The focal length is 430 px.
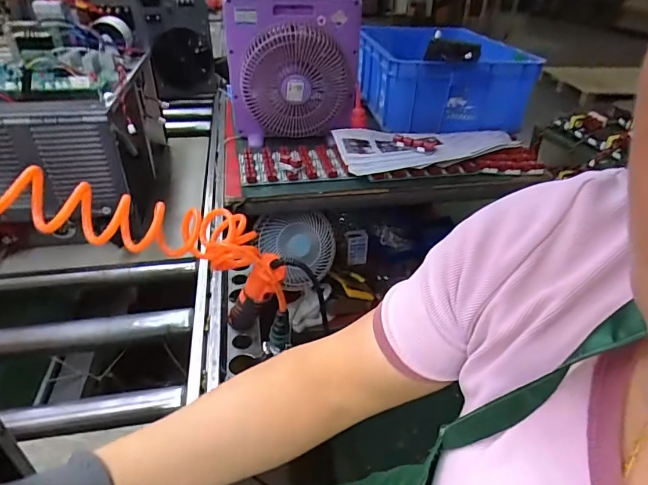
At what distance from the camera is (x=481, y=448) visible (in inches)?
9.66

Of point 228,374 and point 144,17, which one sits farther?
point 144,17

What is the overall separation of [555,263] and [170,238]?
92.5 cm

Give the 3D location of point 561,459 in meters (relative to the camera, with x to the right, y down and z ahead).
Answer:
(0.112, 0.103, 0.205)

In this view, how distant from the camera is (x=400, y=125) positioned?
119.1 centimetres

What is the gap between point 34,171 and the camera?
40.5cm

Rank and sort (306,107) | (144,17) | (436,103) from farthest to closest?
(144,17), (436,103), (306,107)

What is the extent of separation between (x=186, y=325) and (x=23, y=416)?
230mm

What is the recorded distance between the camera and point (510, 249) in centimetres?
24.3

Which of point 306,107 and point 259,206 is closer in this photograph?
point 259,206

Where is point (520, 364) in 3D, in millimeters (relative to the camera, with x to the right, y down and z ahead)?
(104, 64, 229)

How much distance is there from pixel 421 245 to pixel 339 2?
70.7 cm

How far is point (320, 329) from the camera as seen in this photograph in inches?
45.51

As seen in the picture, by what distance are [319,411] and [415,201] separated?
0.744 meters

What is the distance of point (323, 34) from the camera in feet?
3.362

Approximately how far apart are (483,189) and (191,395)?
0.810 m

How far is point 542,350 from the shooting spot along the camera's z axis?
22.1 cm

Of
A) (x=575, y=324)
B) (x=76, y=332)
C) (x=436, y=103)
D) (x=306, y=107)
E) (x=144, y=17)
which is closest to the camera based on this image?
(x=575, y=324)

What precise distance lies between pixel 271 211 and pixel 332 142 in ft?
0.871

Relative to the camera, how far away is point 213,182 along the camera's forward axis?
1.038 m

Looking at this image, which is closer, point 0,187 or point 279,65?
point 0,187

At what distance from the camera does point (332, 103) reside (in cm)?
108.5

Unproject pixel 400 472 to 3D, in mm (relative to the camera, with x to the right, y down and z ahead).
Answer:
(95, 286, 538)
